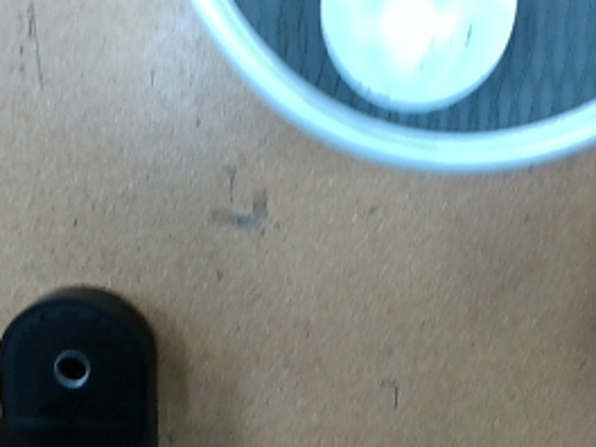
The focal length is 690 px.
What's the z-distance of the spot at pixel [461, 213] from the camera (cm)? Depth: 53.5 centimeters.
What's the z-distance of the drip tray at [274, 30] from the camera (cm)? Depth: 34.2 centimeters.
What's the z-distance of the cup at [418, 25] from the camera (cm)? Depth: 32.1 centimeters.
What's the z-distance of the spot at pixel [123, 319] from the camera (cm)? Depth: 54.3 centimeters.
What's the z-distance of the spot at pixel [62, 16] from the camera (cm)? Depth: 52.1 centimeters.
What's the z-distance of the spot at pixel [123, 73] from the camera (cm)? Depth: 52.8 centimeters.
